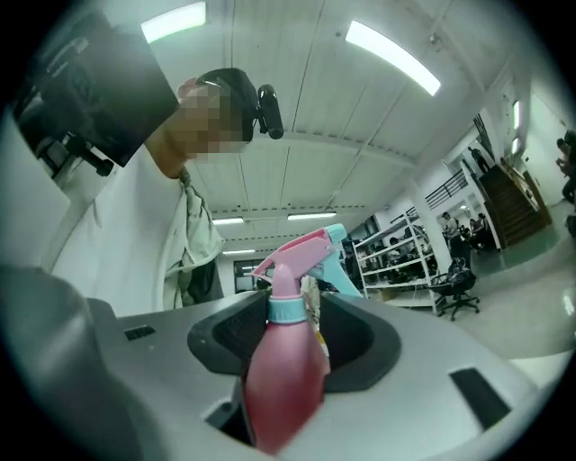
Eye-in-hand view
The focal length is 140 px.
The teal collar at pixel (289,310) and pixel (354,152) are 7.7 feet apart.
Pixel (285,214) lies at a distance from pixel (256,256) of about 7.5 feet.
Of pixel (411,230) and the teal collar at pixel (289,310), the one in front from the camera's view is the teal collar at pixel (289,310).
